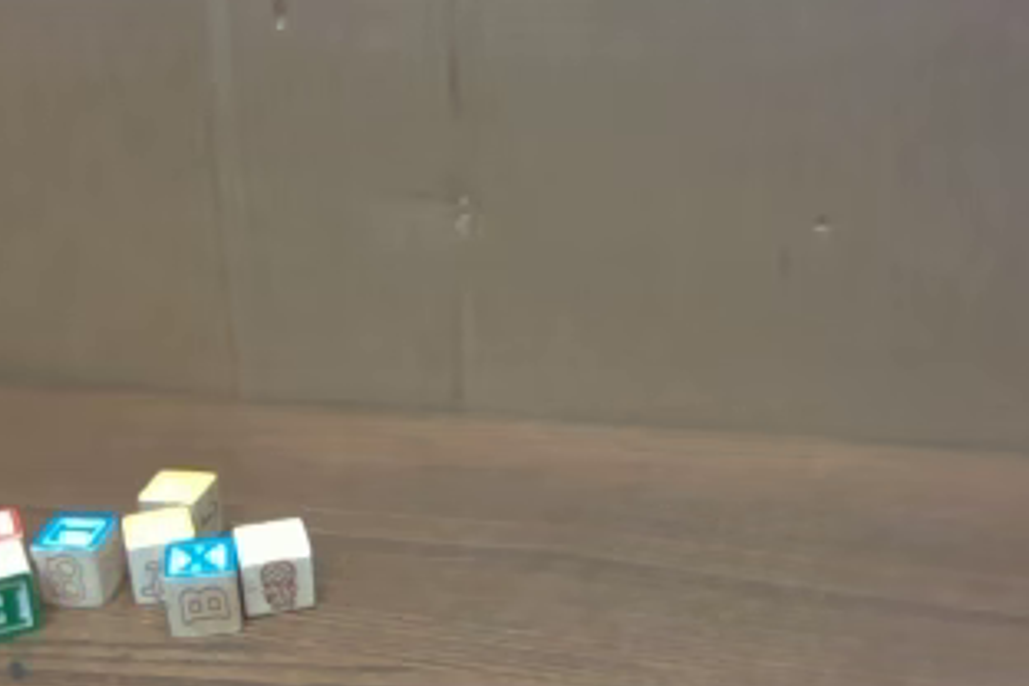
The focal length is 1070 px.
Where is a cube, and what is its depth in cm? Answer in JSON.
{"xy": [199, 582], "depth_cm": 44.0}
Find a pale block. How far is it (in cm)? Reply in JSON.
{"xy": [186, 486], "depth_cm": 51.2}
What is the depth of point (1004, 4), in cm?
48.6
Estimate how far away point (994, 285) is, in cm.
53.6
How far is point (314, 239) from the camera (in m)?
0.64
